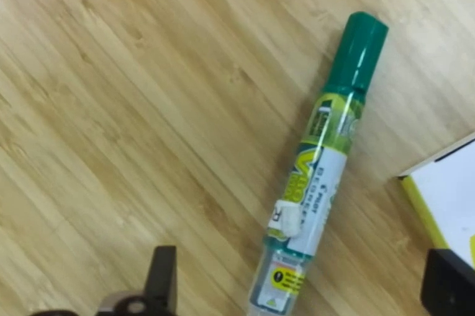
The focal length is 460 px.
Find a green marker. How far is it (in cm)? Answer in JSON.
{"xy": [317, 168], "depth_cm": 17.9}
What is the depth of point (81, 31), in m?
0.195
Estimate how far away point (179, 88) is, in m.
0.198
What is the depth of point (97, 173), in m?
0.198
